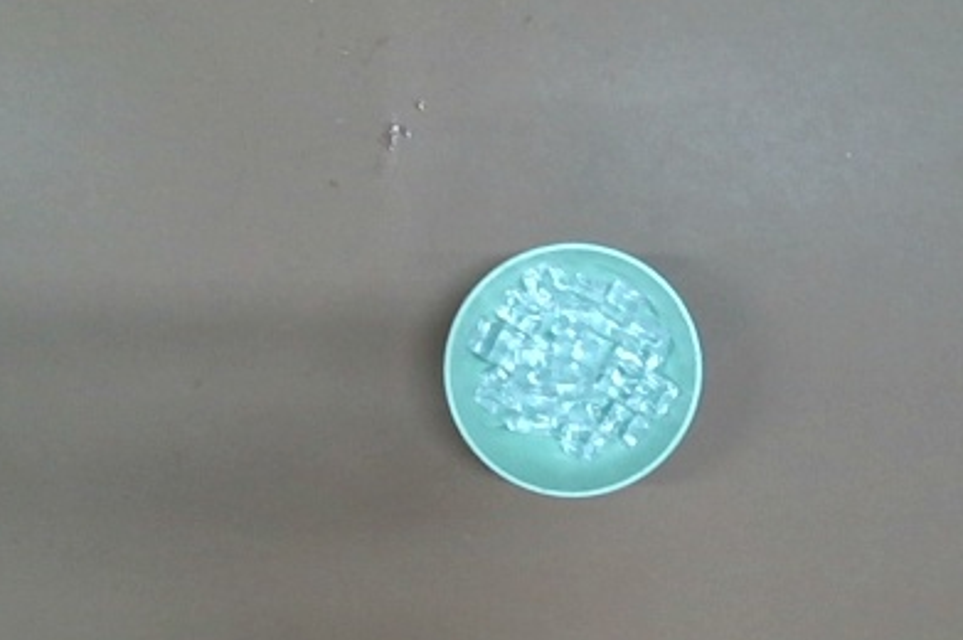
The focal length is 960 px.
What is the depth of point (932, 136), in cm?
51.4
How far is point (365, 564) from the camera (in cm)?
57.5
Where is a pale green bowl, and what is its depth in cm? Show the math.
Position in the image: (525, 461)
Edges: (444, 370), (700, 370)
Span in the image = 700 - 444 = 256 px
True span ≈ 13.4 cm
Distance = focal length * true span / span in the image = 960 * 13.4 / 256 = 50.2 cm
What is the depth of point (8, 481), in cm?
57.1
